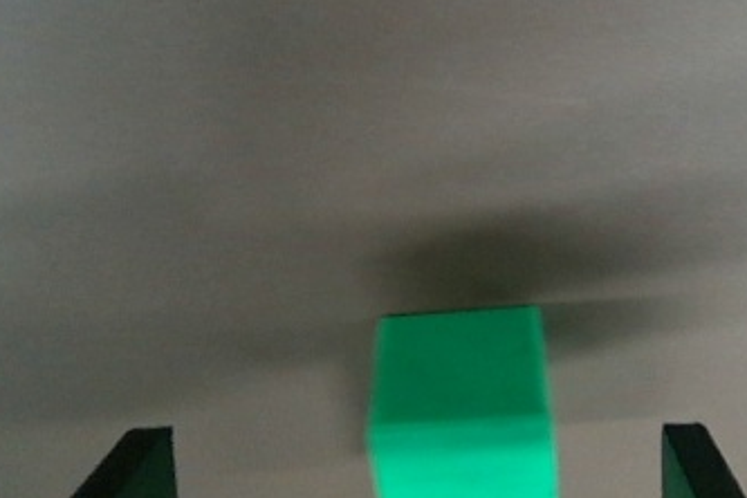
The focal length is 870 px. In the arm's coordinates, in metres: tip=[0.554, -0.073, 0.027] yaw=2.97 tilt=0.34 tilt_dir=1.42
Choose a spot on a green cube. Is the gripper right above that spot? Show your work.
Green cube: pixel (458, 429)
Going straight down, the gripper lands at: (420, 425)
Gap right in the image ~ 0.007 m
Gap up in the image ~ 0.001 m
Image right, in the arm's axes = (cos(yaw), sin(yaw)) = (cos(2.97), sin(2.97)) = (-0.985, 0.171)
Image up, in the arm's axes = (-sin(yaw), cos(yaw)) = (-0.171, -0.985)
Move = gap right * image right + gap up * image up = 0.007 * (-0.985, 0.171) + 0.001 * (-0.171, -0.985) = (-0.007, 0.000) m
New position = tip + move = (0.554, -0.073) + (-0.007, 0.000) = (0.547, -0.073) m
Distance to move = sqrt((-0.007)**2 + 0.000**2) = 0.007 m
Lined up (within 0.02 m)? 0.007 < 0.02, so yes
